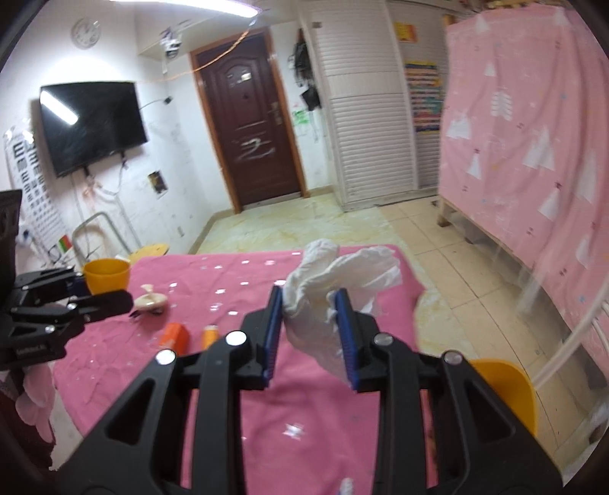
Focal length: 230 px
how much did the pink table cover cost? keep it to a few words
can't tell from the photo
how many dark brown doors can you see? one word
One
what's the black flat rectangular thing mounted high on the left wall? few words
a TV screen
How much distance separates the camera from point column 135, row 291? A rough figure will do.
~36 cm.
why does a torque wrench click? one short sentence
It clicks to signal that the set torque has been reached.
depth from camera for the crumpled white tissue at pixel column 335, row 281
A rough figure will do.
~12 cm.
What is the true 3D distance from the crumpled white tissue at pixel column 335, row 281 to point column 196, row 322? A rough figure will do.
~24 cm.
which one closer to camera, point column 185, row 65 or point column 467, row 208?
Point column 467, row 208.
